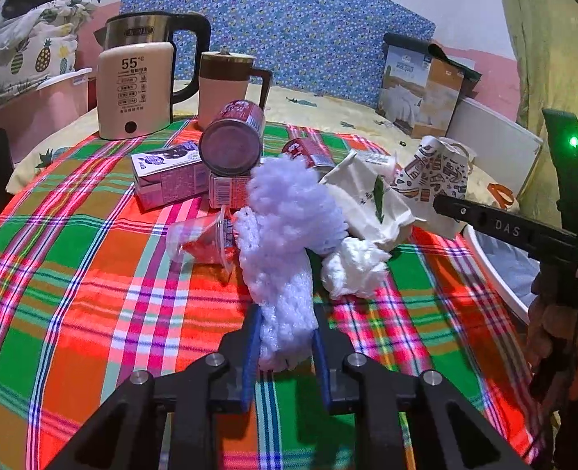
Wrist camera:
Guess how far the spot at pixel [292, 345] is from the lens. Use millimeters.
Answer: about 106 mm
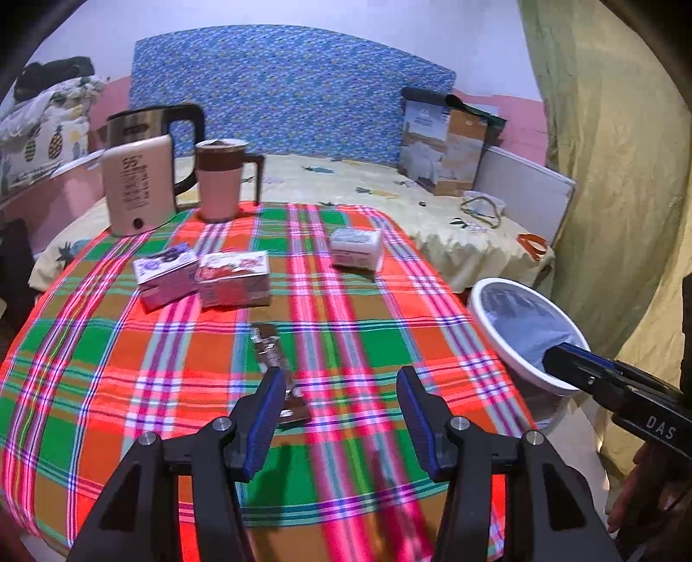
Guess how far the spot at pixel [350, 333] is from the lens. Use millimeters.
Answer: about 254 mm
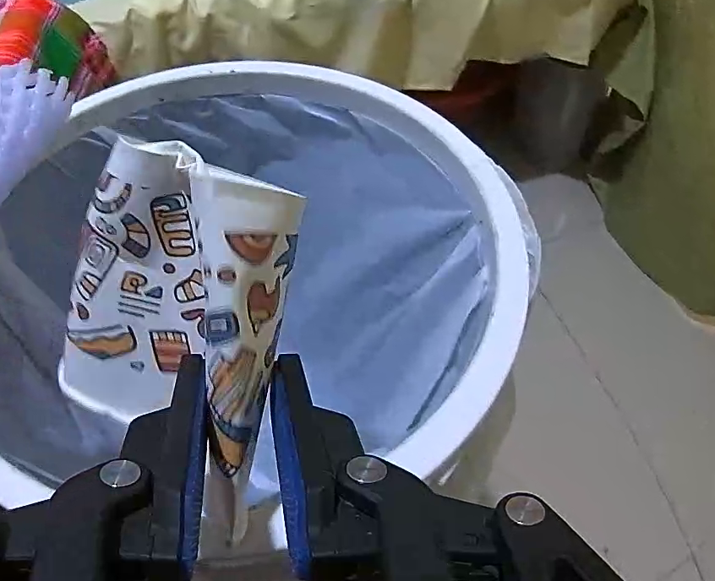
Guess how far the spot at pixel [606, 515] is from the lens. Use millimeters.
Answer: about 619 mm
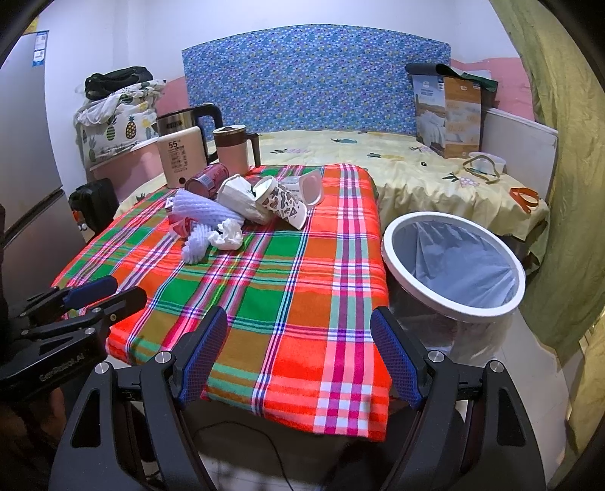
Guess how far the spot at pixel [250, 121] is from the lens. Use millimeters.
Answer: about 1467 mm
